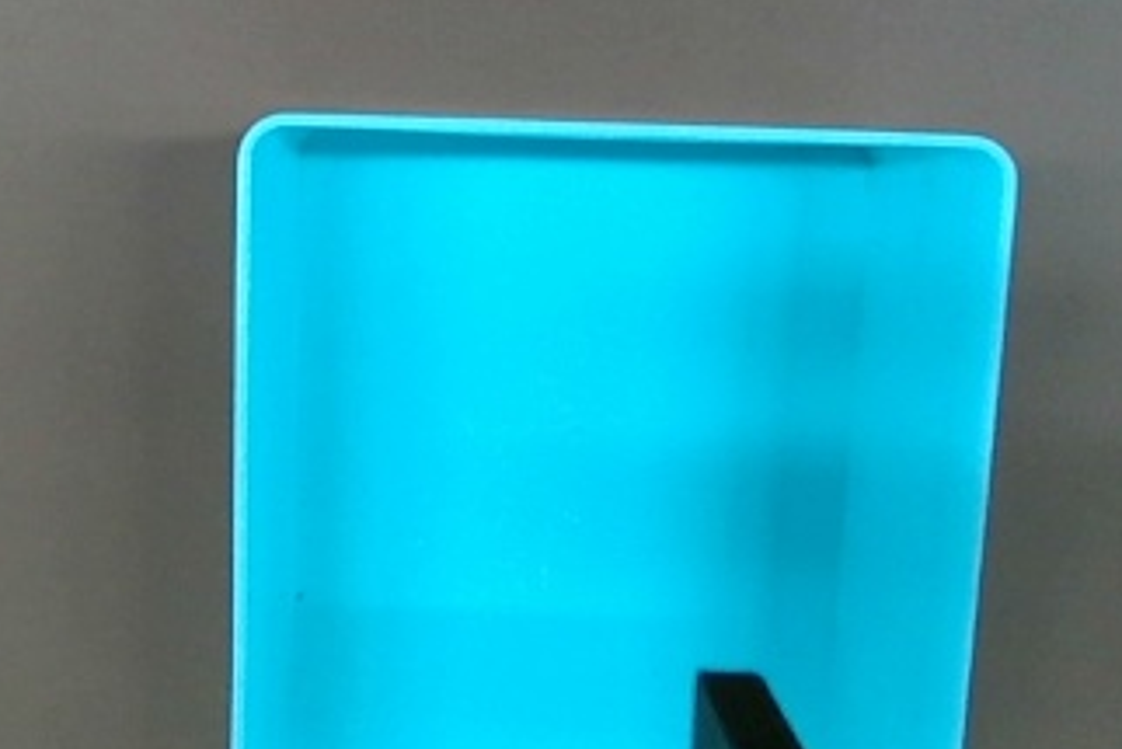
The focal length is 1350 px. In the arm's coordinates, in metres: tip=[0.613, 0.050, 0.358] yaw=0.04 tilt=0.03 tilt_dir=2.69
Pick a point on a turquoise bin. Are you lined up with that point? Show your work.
Turquoise bin: pixel (618, 409)
Spot straight below the gripper: (383, 266)
Error right in the picture ≈ 0.090 m
Error up in the picture ≈ -0.058 m
Picture right, in the arm's axes = (cos(yaw), sin(yaw)) = (cos(0.04), sin(0.04)) = (0.999, 0.040)
Picture up, in the arm's axes = (-sin(yaw), cos(yaw)) = (-0.040, 0.999)
Move = error right · picture right + error up · picture up = 0.090 · (0.999, 0.040) + (-0.058) · (-0.040, 0.999) = (0.092, -0.054) m
Target = tip + move = (0.613, 0.050) + (0.092, -0.054) = (0.705, -0.004) m
Length of the move = √(0.092² + (-0.054)²) = 0.107 m
Lined up (within 0.02 m)? 0.107 ≥ 0.02, so no
